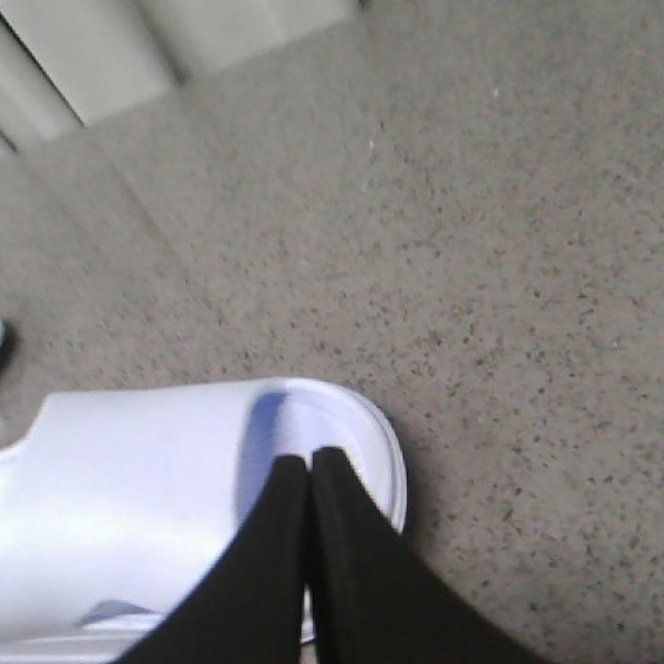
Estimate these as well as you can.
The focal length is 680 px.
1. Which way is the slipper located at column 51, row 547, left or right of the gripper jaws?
Left!
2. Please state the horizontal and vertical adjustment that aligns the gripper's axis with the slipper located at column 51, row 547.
Left 7.9 centimeters; down 6.7 centimeters
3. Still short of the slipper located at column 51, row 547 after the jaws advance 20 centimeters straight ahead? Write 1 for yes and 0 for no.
0
